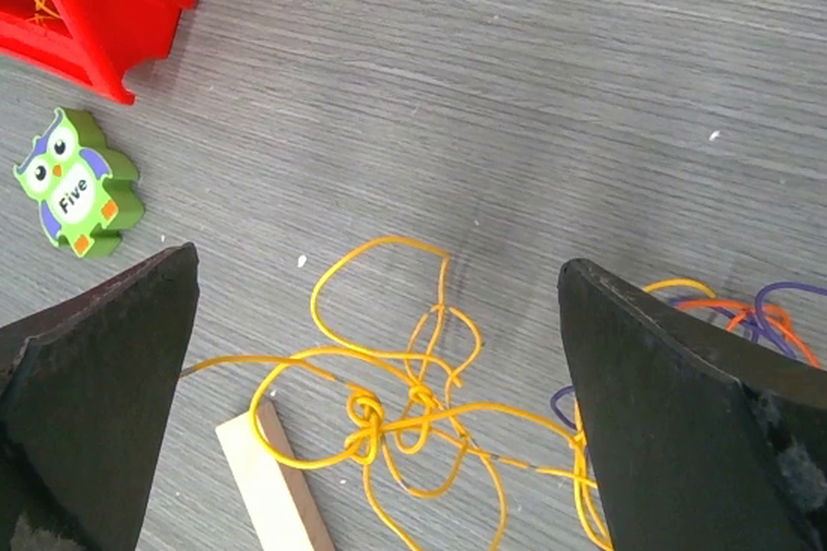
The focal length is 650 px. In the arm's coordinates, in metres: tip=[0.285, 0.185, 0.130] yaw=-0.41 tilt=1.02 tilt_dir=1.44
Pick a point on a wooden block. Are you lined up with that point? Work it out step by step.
Wooden block: pixel (293, 520)
Where the gripper would land, going straight down: (501, 257)
Error right in the picture ≈ -0.087 m
Error up in the picture ≈ -0.113 m
Picture right, in the arm's axes = (cos(yaw), sin(yaw)) = (cos(-0.41), sin(-0.41)) = (0.917, -0.399)
Picture up, in the arm's axes = (-sin(yaw), cos(yaw)) = (0.399, 0.917)
Move = error right × picture right + error up × picture up = -0.087 × (0.917, -0.399) + (-0.113) × (0.399, 0.917) = (-0.125, -0.069) m
Goal = tip + move = (0.285, 0.185) + (-0.125, -0.069) = (0.160, 0.116) m
Distance to move = √((-0.125)² + (-0.069)²) = 0.143 m
Lined up (within 0.02 m)? 0.143 ≥ 0.02, so no
